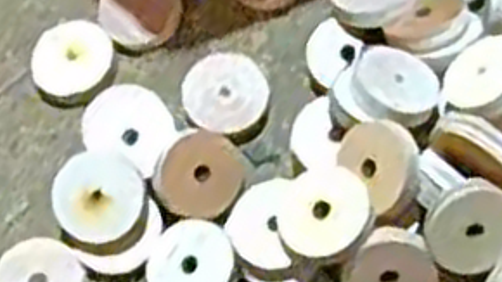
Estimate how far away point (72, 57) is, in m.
0.714
